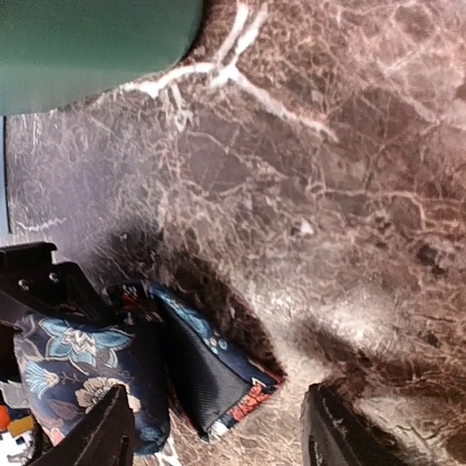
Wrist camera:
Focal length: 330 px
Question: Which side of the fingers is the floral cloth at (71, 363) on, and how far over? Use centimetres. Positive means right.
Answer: -5.7

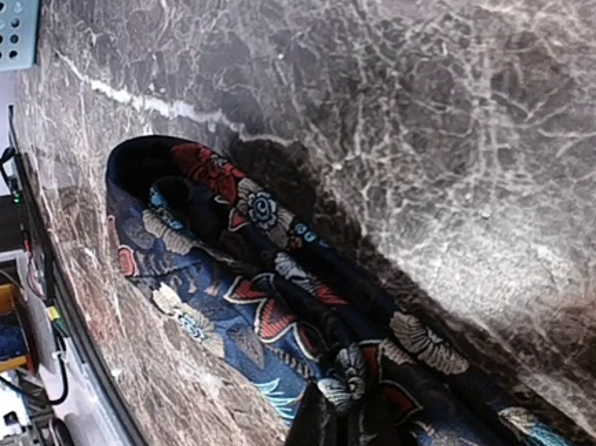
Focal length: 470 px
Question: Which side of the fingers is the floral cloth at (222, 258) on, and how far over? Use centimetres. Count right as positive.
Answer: -2.8

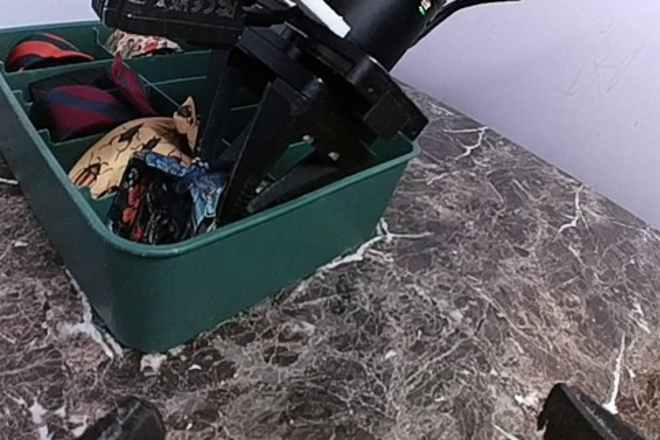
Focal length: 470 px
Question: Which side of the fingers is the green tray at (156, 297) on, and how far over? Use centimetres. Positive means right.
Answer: -8.4

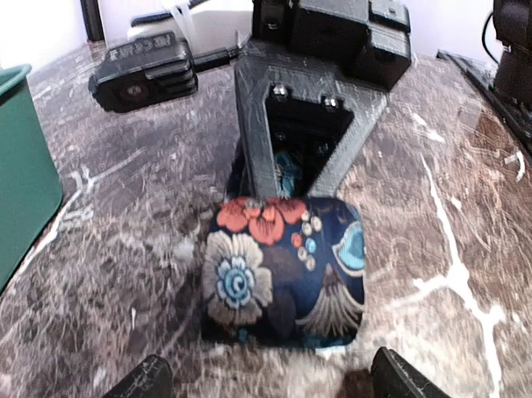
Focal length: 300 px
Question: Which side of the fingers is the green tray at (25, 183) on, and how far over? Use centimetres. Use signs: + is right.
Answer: -12.7

